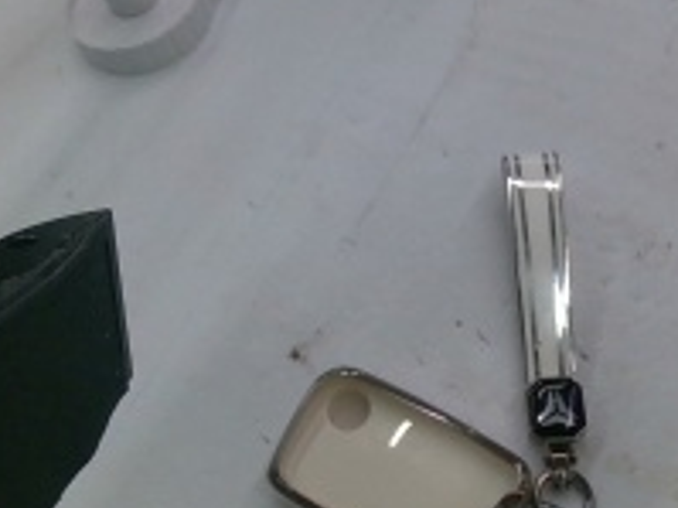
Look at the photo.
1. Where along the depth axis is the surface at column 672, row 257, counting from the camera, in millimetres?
about 227 mm
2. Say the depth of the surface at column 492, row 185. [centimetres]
about 25.0 cm
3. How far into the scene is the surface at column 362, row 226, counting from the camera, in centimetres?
about 25.3 cm
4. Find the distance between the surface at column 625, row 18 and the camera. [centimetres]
about 26.8 cm
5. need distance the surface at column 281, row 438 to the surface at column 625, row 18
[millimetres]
about 196 mm
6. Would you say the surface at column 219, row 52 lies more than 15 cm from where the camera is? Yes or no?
yes
